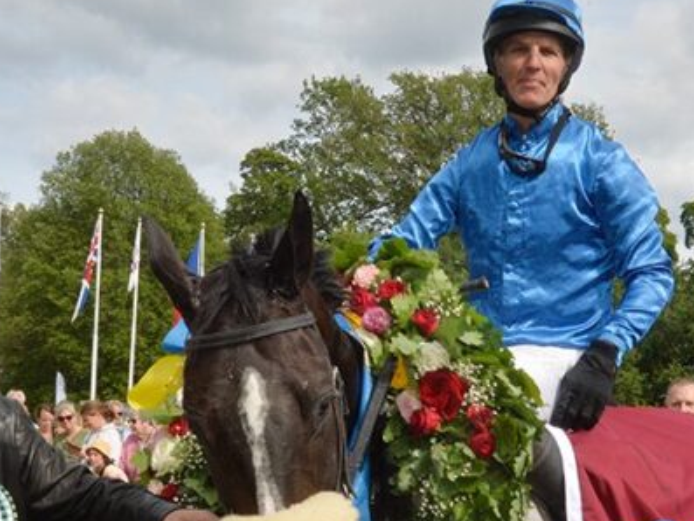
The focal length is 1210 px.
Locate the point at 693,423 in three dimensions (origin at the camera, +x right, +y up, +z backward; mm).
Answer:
(1257, -592, -4334)

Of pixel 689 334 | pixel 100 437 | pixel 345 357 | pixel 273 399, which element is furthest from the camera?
pixel 689 334

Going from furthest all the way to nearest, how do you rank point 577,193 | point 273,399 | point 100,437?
1. point 100,437
2. point 577,193
3. point 273,399

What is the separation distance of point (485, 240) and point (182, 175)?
44516 mm

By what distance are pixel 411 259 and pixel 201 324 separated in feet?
2.95

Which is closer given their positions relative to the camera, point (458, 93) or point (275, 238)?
point (275, 238)

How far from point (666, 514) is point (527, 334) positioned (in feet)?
2.39

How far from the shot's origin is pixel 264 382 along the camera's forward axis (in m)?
2.59

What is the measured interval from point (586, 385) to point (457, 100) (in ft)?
118

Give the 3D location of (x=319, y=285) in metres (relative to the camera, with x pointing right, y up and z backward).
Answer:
(-0.07, -0.06, -3.00)

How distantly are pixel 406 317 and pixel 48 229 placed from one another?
4269 cm

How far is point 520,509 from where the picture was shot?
3.26 m

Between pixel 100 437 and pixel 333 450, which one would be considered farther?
pixel 100 437

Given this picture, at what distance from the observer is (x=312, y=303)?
293cm

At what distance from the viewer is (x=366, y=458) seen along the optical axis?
3.17 meters

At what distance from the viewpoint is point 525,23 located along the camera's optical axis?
399 cm

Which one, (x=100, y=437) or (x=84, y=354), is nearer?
(x=100, y=437)

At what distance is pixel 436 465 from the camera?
123 inches

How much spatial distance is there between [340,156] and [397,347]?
120 feet

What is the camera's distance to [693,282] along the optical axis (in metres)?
40.8

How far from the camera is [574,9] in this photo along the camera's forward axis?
4.06m

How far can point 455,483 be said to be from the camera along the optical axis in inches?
123

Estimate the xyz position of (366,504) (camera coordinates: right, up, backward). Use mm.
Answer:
(49, -627, -3090)
